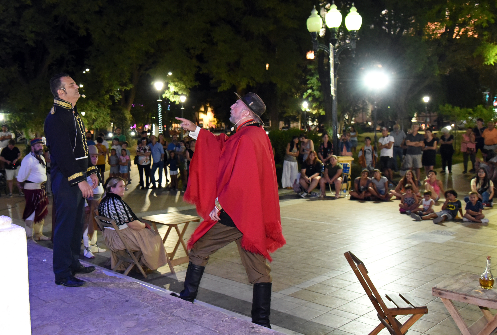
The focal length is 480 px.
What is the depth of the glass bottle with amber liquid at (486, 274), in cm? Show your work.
Edges: (488, 255), (487, 289)
Actual size ~ 26.8 cm
Size in the image = sqrt((488 - 487)**2 + (289 - 255)**2) = 34 px
Distance from the camera = focal length * actual size / size in the image = 480 * 26.8 / 34 = 378.4 cm
